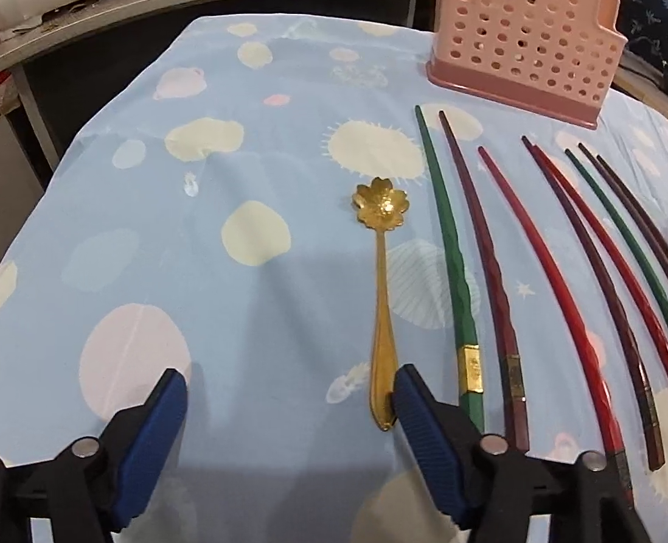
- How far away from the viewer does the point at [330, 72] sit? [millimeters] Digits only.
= 297
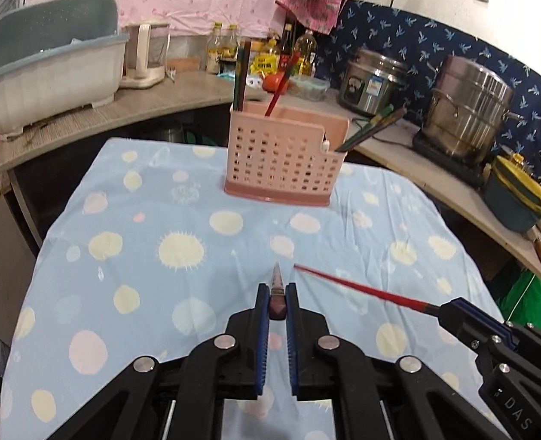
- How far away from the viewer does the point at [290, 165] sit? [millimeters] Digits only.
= 406
